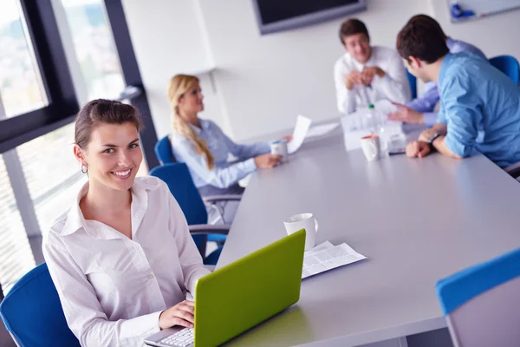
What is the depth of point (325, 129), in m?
3.740
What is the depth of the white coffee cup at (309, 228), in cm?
191.5
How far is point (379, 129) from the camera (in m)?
3.488
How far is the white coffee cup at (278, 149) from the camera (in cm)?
327.9
